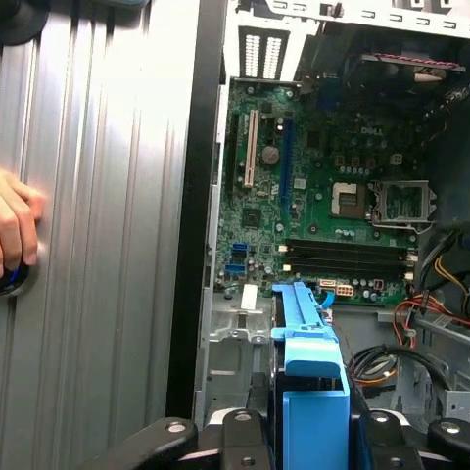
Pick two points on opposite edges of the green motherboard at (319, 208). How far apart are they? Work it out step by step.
True span ≈ 20.3 cm
Opposite edges: (313, 287), (327, 111)
Span in the image = √((327 - 313)² + (287 - 111)²) = 177 px
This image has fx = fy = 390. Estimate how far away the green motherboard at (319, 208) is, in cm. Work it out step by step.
Depth = focal length · true span / span in the image = 390 · 20.3 / 177 = 44.7 cm
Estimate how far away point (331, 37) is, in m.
0.325
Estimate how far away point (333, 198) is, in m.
0.447
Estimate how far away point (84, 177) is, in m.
0.441
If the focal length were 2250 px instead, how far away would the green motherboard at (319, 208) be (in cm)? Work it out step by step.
Depth = focal length · true span / span in the image = 2250 · 20.3 / 177 = 258.1 cm
